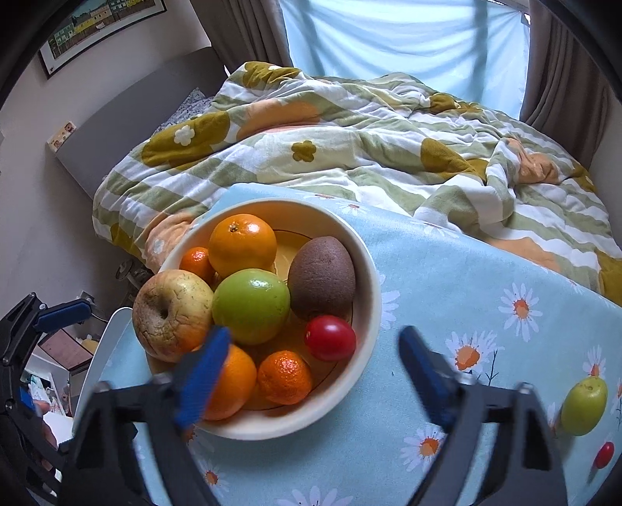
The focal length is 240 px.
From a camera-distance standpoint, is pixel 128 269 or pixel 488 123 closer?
pixel 488 123

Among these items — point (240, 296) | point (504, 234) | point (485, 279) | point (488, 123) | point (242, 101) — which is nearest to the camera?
point (240, 296)

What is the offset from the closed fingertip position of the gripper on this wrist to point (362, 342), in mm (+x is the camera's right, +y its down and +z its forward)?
(30, 10, 9)

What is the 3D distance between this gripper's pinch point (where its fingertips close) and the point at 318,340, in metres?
0.011

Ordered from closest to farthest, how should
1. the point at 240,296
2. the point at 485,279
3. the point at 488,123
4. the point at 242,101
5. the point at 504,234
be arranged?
the point at 240,296 < the point at 485,279 < the point at 504,234 < the point at 488,123 < the point at 242,101

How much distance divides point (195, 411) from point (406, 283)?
6.88 inches

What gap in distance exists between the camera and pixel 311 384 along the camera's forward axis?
139mm

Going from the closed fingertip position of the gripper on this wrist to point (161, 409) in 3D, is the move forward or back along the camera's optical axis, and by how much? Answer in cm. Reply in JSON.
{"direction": "back", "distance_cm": 7.6}

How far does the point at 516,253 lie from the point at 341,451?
1.455ft

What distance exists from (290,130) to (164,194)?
16.69 inches

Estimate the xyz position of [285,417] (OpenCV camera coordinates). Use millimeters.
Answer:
(-17, 96, 128)

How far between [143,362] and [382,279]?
252mm

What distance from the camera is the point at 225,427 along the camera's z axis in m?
0.121

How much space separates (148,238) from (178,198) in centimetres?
15.3

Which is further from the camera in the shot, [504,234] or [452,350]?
[504,234]

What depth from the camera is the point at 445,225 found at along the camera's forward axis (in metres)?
0.334

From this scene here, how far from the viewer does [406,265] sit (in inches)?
7.69

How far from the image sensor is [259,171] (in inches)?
22.78

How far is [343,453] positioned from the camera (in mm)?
129

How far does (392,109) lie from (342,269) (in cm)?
72.7

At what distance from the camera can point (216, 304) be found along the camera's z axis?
15.0 cm

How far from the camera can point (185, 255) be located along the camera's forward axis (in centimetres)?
19.8

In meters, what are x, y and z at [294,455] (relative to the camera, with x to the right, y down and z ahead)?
(-0.012, 0.138, 0.134)

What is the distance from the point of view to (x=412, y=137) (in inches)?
19.72

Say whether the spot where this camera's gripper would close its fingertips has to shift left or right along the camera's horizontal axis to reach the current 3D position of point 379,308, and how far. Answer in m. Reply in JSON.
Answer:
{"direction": "right", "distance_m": 0.042}

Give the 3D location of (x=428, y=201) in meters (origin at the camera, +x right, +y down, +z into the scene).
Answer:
(0.201, -0.112, 0.366)

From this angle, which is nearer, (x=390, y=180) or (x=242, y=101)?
(x=390, y=180)
